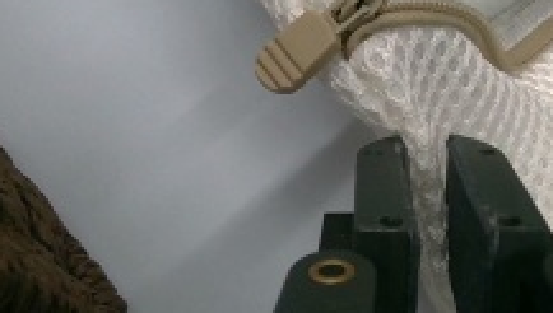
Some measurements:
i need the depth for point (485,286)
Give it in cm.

It's roughly 7.2 centimeters from the lens.

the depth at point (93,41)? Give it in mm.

Maybe 151 millimeters.

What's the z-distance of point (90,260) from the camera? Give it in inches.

That's 4.9 inches.

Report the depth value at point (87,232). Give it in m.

It's 0.130 meters away.

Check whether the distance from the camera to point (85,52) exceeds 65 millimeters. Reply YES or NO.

YES

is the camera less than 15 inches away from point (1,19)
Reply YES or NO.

YES

